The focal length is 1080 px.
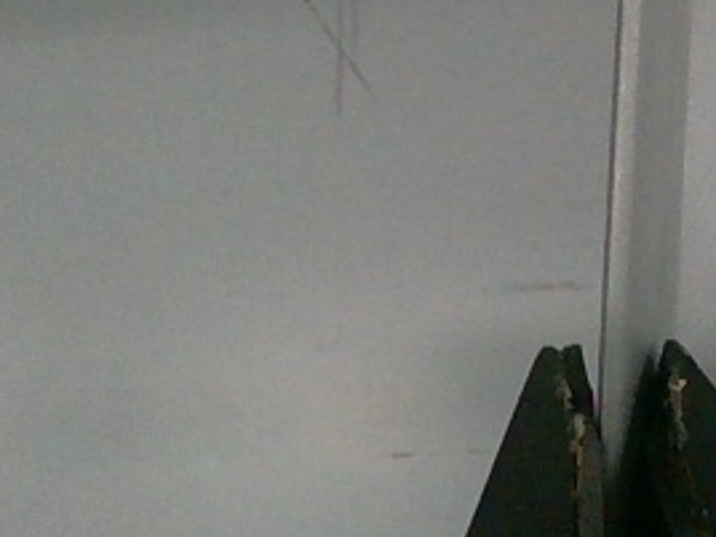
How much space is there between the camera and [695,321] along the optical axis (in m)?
0.110

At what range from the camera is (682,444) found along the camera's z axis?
8.2 cm

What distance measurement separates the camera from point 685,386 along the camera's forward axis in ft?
0.283

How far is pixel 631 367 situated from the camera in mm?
88
